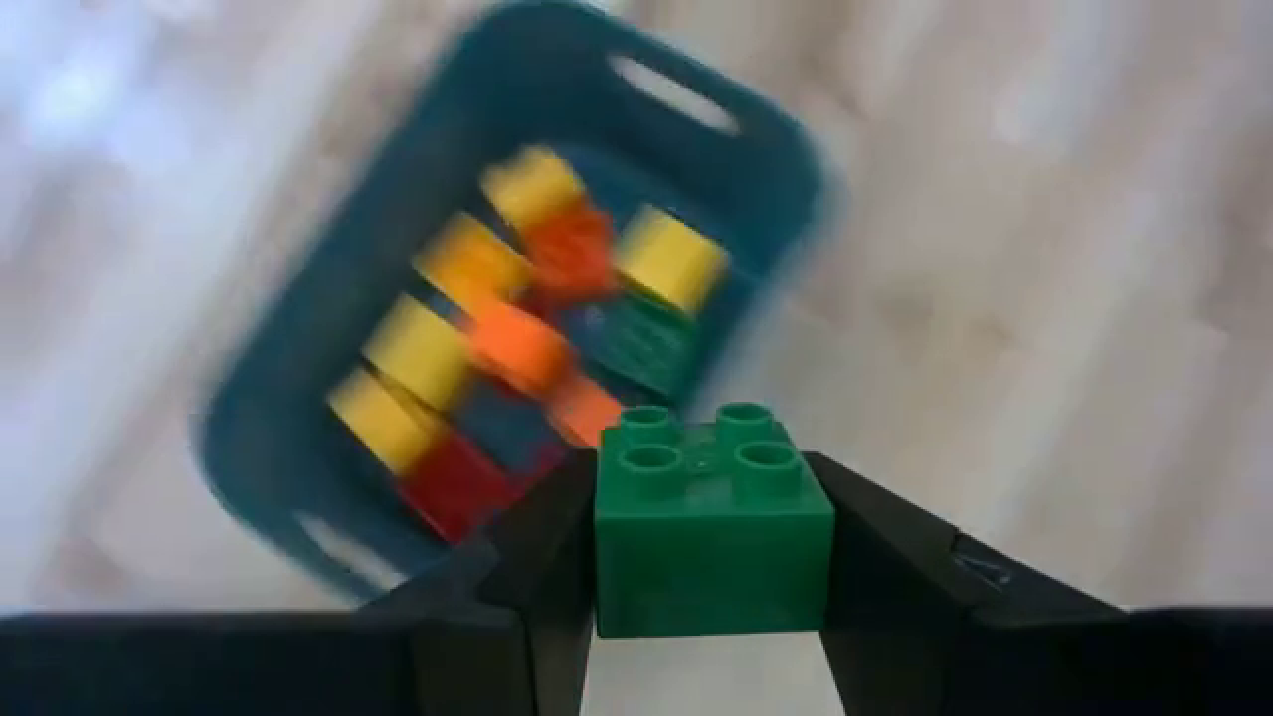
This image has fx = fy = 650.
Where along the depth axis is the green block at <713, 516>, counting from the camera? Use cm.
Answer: The distance between the lens and the green block at <713, 516> is 8.1 cm.
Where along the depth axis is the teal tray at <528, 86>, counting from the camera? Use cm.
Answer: The distance between the lens and the teal tray at <528, 86> is 25.8 cm.
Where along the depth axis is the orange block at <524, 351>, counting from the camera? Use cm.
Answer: The distance between the lens and the orange block at <524, 351> is 22.5 cm.
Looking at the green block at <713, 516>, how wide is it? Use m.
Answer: The breadth of the green block at <713, 516> is about 0.031 m.
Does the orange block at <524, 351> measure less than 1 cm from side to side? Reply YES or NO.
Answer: NO
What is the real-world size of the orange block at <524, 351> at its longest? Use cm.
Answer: The overall length of the orange block at <524, 351> works out to 4.0 cm.
